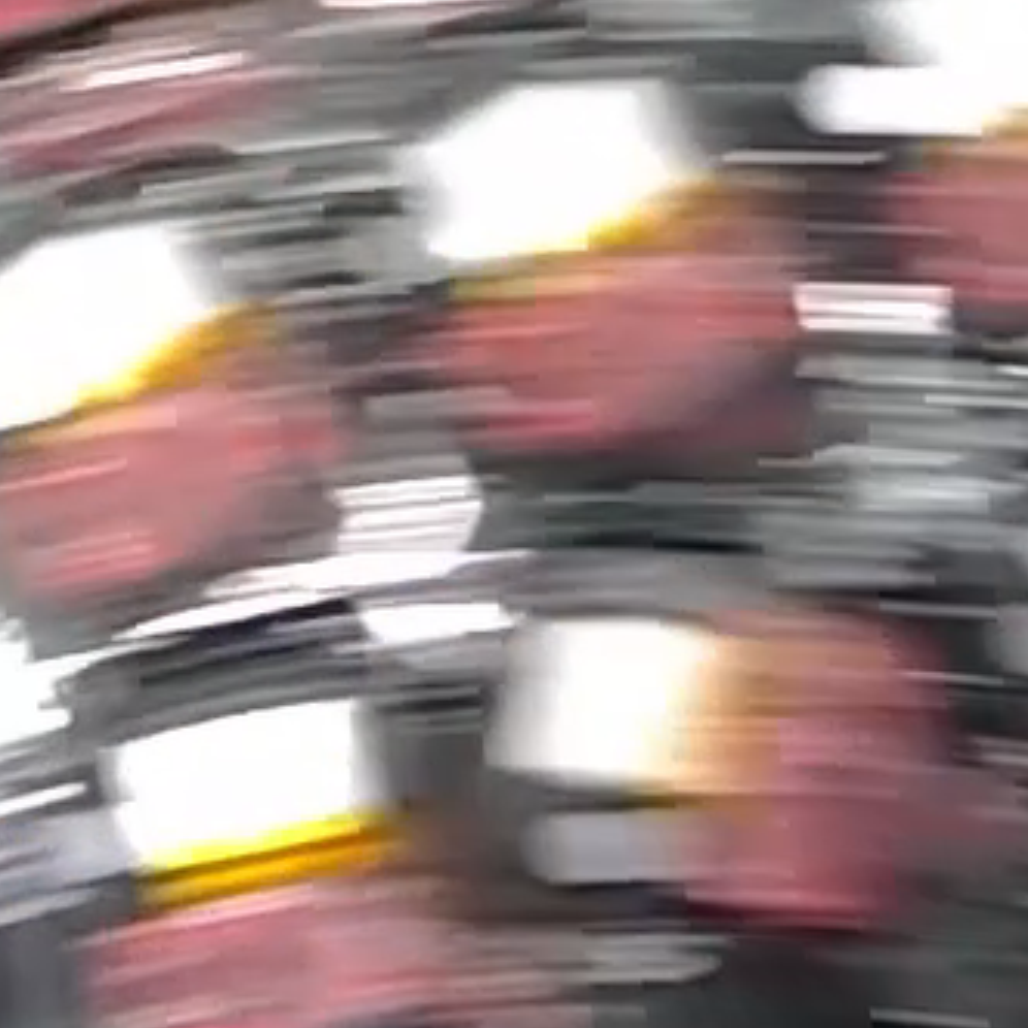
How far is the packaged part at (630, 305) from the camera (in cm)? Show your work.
Edges: (607, 82), (607, 478)
Real span ≈ 4.1 cm
Apparent span = 478 − 82 = 396 px
Focal length ≈ 2000 px
Depth = focal length × real span / apparent span = 2000 × 4.1 / 396 = 20.7 cm
